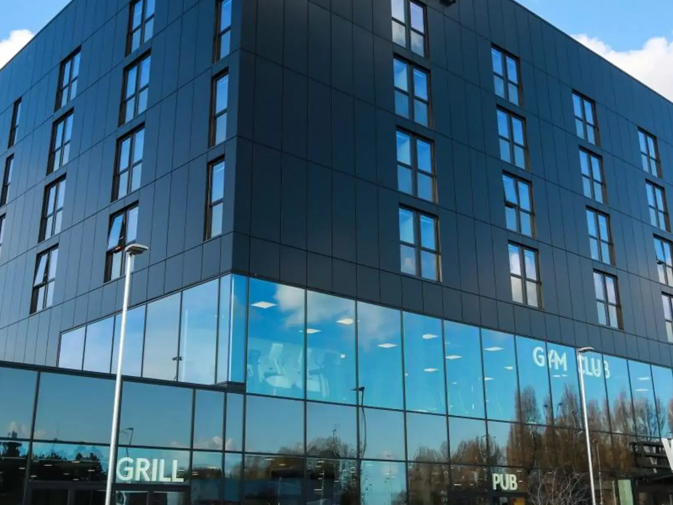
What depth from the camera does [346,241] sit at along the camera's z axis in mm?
27266

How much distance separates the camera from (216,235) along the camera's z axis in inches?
975

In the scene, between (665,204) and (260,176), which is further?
(665,204)

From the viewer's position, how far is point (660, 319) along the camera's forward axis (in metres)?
41.3

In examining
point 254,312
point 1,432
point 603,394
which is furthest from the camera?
point 603,394

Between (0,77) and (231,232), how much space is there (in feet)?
81.4

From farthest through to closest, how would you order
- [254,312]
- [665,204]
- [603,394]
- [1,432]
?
[665,204] > [603,394] > [254,312] > [1,432]

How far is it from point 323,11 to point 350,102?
3.57m

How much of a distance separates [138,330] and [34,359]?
24.8ft

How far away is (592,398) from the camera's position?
117 feet

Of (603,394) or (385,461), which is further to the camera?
(603,394)

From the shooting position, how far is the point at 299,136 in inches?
1048

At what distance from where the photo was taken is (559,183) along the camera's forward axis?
37484 mm

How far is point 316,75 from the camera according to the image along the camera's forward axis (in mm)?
27918

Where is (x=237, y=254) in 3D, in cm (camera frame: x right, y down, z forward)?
(-298, 2, 2399)

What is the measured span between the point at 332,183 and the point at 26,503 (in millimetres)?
13474

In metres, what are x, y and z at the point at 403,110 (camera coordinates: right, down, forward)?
(2.63, -5.64, 31.03)

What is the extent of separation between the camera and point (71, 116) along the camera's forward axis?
114ft

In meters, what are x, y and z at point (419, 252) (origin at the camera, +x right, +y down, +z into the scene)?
(3.11, -0.02, 29.92)

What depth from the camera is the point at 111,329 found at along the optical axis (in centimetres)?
2785

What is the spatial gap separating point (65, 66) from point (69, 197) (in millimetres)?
7329

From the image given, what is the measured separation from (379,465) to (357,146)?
11009 millimetres

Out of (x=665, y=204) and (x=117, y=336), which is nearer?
(x=117, y=336)
